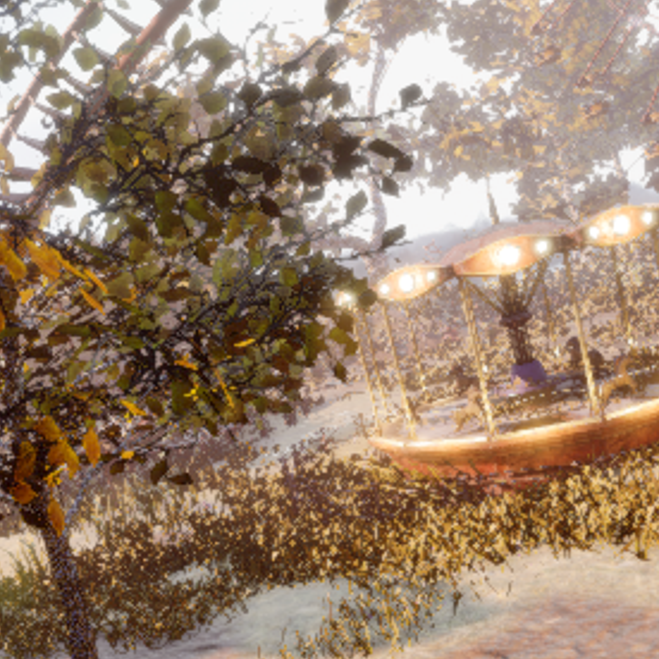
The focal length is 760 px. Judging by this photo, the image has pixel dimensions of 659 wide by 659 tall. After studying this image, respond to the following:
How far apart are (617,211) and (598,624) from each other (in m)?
10.2

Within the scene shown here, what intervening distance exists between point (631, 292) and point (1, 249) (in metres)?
51.4

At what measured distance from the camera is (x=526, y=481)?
54.2 ft

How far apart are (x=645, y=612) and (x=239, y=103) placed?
5.95 meters

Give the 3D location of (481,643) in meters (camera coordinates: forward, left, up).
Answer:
(7.55, -1.46, -3.12)

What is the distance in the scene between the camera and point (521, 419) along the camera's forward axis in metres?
18.0

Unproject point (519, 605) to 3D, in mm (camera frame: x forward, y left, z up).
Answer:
(8274, -1961, -2970)

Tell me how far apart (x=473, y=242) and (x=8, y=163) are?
42.4 feet

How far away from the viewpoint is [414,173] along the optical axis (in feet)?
267

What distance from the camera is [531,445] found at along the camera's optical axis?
1620 centimetres

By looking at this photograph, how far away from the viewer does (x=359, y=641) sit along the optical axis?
25.3 feet

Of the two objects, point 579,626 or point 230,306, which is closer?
point 230,306

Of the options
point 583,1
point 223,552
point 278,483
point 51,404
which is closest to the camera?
point 51,404

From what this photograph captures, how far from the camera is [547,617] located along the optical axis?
310 inches

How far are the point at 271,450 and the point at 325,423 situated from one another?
4615 mm

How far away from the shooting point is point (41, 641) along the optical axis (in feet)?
30.4

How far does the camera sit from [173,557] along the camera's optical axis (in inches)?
582

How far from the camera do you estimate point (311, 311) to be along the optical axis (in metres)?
4.59

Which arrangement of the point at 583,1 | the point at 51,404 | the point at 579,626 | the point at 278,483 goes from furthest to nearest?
the point at 583,1 → the point at 278,483 → the point at 579,626 → the point at 51,404

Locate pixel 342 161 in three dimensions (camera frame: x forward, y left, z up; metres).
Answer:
(5.73, -0.03, 1.13)

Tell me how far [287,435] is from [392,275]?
16717 millimetres

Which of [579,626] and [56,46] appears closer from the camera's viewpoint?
[56,46]
